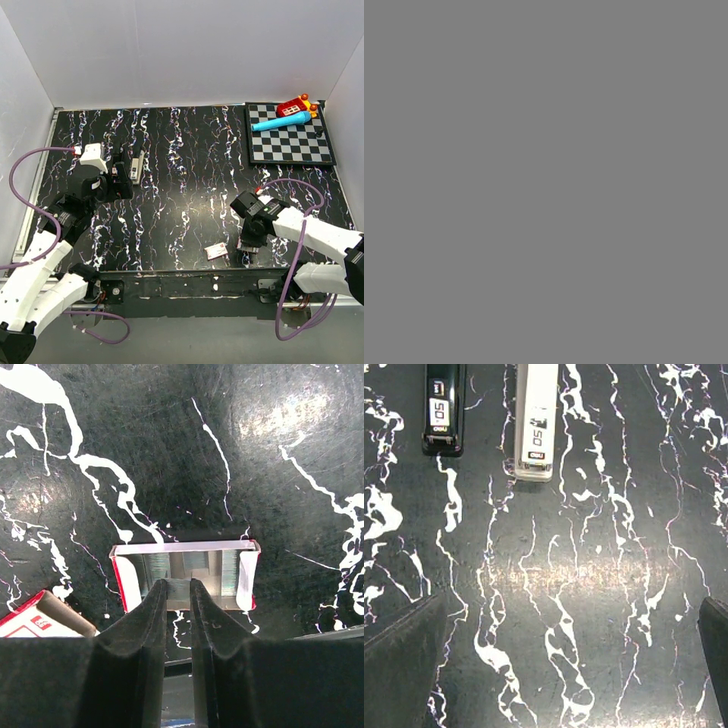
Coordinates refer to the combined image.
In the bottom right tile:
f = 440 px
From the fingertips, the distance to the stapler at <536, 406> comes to 23.0 cm.
